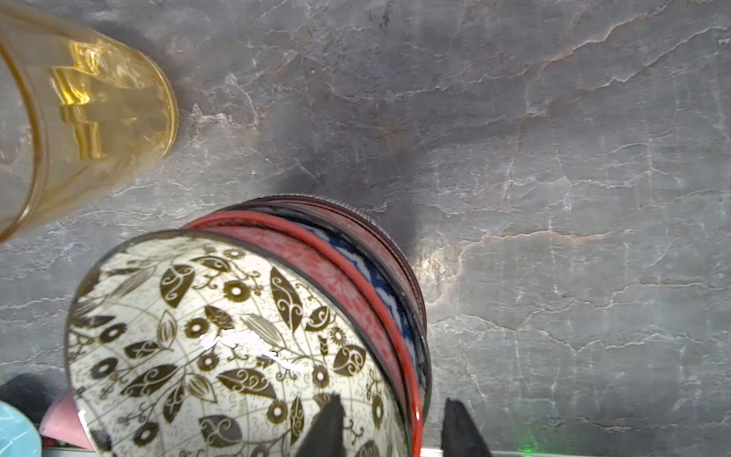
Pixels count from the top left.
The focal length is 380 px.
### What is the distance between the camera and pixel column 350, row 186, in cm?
It's about 20.7 centimeters away.

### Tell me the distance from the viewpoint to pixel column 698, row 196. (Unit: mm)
187 millimeters.

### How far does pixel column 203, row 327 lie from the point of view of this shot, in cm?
Pixel column 203, row 327 sits about 16.4 centimeters away.

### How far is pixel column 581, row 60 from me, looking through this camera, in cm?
Its depth is about 17.5 centimeters.

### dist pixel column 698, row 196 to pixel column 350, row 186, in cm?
Estimated: 18.6 centimeters.

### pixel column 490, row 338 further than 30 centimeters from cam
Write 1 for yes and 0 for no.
0

